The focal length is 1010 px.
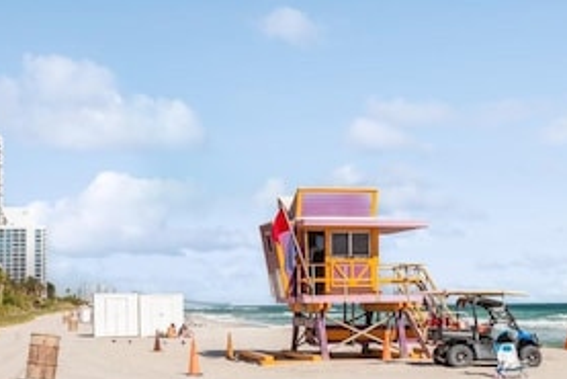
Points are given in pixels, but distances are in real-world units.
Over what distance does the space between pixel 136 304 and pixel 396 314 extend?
95.9 ft

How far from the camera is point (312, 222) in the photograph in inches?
1265

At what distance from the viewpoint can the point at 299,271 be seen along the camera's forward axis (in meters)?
32.8

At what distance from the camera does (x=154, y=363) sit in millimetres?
33919

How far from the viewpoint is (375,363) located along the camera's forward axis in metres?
32.0

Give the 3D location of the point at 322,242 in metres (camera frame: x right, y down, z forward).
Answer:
(1.24, 1.72, 32.91)

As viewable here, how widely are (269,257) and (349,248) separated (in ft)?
11.3

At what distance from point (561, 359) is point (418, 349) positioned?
4.83 m

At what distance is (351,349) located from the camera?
4026 cm

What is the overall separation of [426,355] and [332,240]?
4.69 m

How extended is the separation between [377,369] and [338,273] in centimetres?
425

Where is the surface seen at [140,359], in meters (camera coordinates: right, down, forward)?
(-5.21, 6.16, 36.81)

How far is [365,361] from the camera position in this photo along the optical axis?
108 feet

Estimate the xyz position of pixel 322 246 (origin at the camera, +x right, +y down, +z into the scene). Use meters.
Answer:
(1.24, 1.85, 32.92)

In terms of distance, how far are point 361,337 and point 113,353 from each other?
38.6 ft

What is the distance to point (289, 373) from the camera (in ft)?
94.4

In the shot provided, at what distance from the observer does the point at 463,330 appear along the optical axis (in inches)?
1182

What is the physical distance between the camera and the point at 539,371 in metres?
28.6
